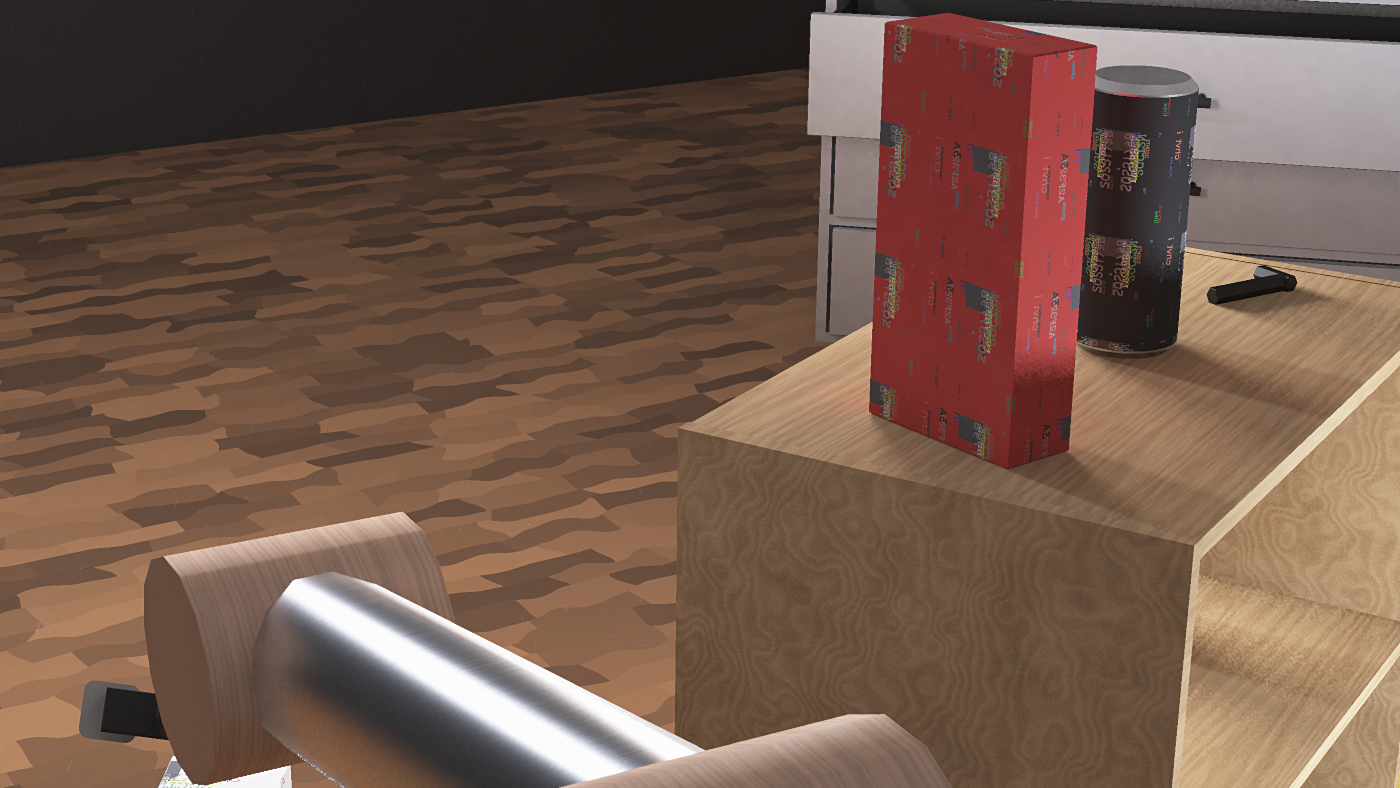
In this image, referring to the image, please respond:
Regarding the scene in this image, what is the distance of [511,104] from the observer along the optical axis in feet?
13.904

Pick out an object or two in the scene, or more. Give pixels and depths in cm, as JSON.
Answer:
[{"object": "can", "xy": [1136, 210], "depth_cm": 110.5}]

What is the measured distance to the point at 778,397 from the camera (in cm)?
107.5

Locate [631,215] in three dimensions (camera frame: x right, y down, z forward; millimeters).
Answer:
(-103, -269, 3541)

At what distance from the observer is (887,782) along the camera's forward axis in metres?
0.707

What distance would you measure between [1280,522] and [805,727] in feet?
2.132

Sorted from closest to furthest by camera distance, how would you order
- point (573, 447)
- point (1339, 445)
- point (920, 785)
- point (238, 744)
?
point (920, 785) < point (238, 744) < point (1339, 445) < point (573, 447)

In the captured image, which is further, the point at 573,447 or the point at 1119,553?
the point at 573,447

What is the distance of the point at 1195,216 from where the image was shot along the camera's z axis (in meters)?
2.822

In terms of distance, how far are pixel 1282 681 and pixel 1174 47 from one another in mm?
1426

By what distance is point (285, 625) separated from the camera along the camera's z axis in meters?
0.994

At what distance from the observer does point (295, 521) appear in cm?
241.2

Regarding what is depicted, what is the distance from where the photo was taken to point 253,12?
3.916 m

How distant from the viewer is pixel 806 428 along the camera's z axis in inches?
40.85

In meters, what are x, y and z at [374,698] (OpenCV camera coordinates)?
(-0.124, 0.116, 0.897)

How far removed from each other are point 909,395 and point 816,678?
131 millimetres

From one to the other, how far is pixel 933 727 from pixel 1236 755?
223 mm

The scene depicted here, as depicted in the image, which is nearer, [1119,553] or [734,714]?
[1119,553]
